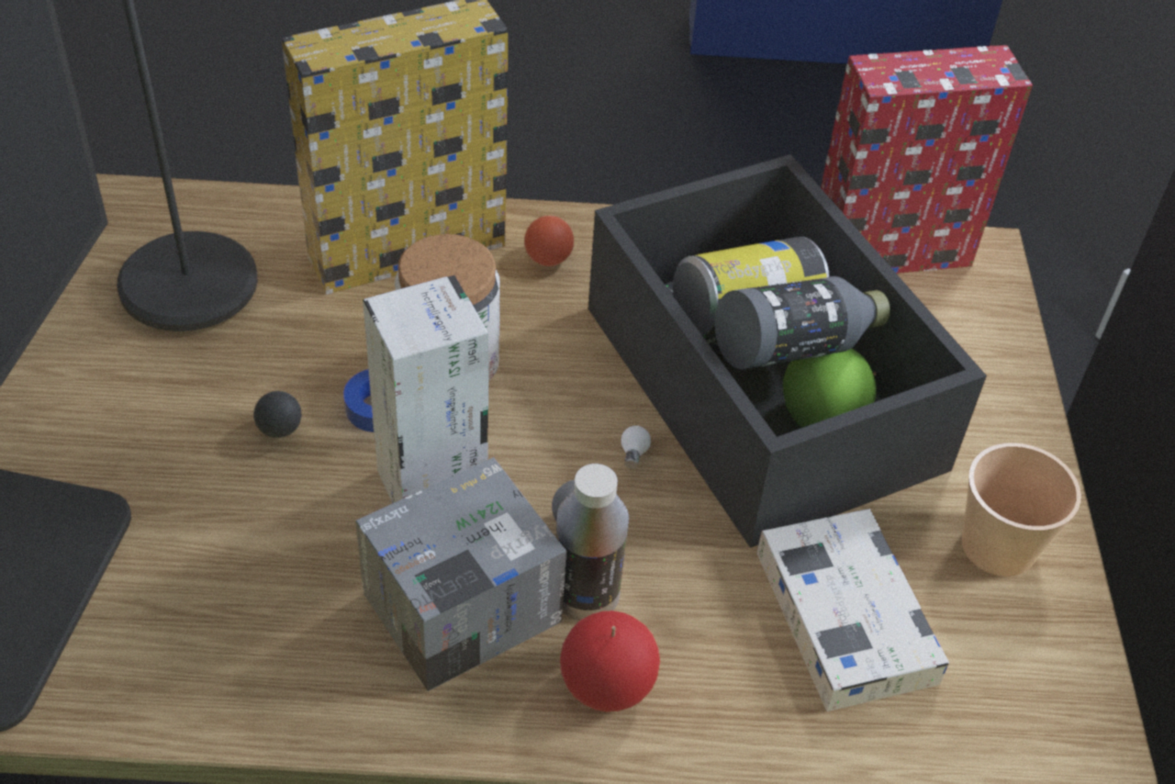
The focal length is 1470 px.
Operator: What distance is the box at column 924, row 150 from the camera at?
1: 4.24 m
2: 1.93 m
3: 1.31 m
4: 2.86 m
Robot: 3
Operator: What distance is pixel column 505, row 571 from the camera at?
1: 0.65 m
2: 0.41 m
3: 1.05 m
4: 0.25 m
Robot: 3
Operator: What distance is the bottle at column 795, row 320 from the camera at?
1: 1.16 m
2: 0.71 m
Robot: 1
